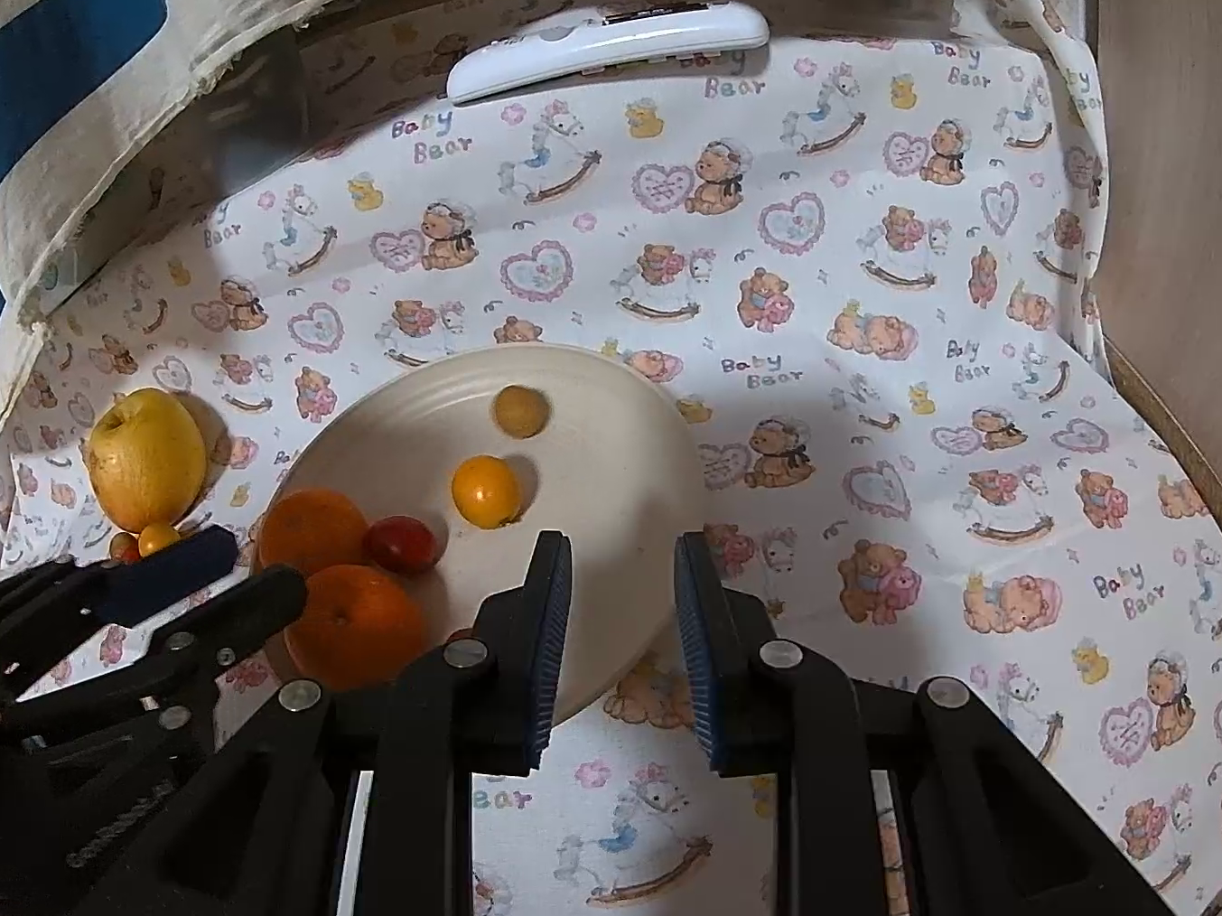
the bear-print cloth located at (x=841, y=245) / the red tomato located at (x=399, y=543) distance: 9.9 in
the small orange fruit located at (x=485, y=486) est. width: 1.1 in
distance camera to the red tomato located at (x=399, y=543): 7.7 in
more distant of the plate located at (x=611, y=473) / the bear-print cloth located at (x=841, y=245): the bear-print cloth
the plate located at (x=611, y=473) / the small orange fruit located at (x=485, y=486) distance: 2.0 in
